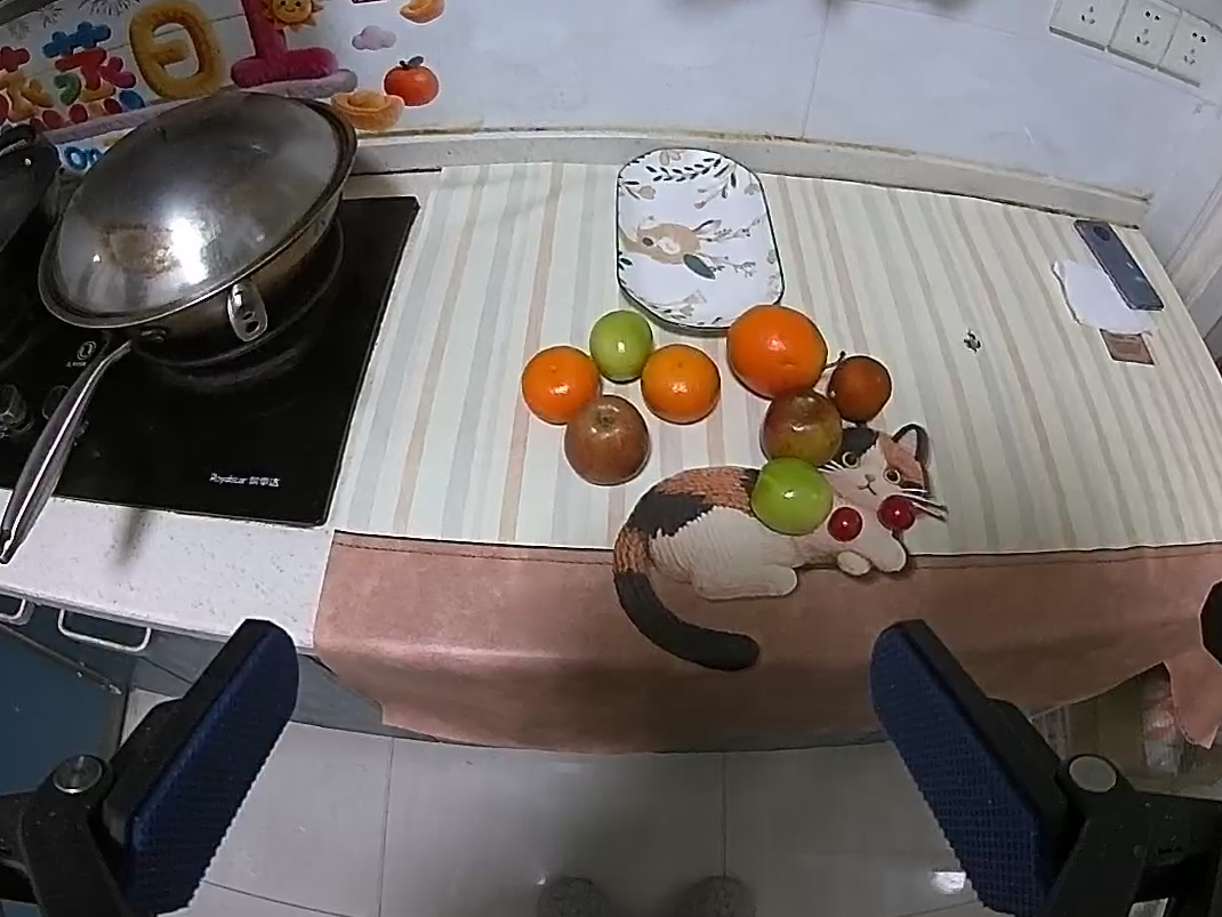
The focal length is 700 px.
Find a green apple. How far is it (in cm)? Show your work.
Location: (622, 332)
Endpoints: (603, 376), (636, 311)
Apparent span = √((636 - 603)² + (376 - 311)²) = 73 px
Physical span ≈ 6.2 cm
Distance = focal length · physical span / apparent span = 700 · 6.2 / 73 = 59.5 cm
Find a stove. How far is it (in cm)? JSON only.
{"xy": [255, 451], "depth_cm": 56.2}
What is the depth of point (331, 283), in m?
0.669
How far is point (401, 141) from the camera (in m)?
0.753
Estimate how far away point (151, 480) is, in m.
0.546
